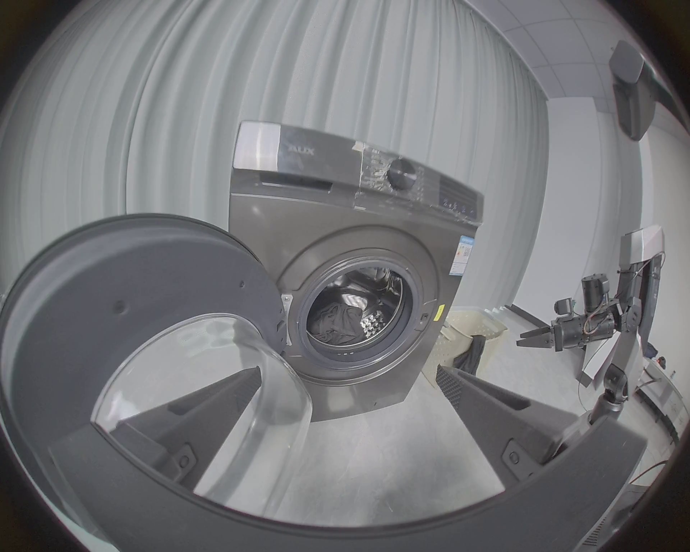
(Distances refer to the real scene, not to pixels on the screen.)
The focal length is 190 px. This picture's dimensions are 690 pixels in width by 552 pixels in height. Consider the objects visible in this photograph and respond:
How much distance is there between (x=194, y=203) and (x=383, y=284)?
2.947 ft

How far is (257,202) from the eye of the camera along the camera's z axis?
0.276 metres

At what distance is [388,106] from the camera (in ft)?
2.283

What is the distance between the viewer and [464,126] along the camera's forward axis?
84.7 cm

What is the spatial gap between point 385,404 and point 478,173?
1.486 metres

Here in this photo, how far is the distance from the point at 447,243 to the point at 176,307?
0.508 meters

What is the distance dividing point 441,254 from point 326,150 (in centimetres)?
35.3

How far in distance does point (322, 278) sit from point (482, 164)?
1.426 metres

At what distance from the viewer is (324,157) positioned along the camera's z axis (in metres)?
0.276

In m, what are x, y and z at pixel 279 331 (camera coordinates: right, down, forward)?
(-0.117, 0.100, 0.314)

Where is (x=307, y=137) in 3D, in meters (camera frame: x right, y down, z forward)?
(-0.062, -0.227, 0.259)

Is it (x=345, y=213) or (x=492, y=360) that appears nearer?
(x=345, y=213)

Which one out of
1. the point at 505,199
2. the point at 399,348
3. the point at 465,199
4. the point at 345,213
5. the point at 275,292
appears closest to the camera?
the point at 275,292

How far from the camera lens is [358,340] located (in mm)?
610

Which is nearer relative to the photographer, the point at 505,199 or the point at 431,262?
the point at 431,262

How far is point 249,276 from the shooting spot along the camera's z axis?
0.204 m

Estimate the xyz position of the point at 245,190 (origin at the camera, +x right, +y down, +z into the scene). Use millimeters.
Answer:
(-161, -137, 264)

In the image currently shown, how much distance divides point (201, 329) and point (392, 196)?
35.6 cm

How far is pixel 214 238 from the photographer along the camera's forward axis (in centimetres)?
14.6

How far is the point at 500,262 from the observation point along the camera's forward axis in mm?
1463

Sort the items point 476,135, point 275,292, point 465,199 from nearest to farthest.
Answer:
point 275,292, point 465,199, point 476,135

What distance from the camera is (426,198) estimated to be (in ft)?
1.157

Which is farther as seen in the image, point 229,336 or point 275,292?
point 275,292
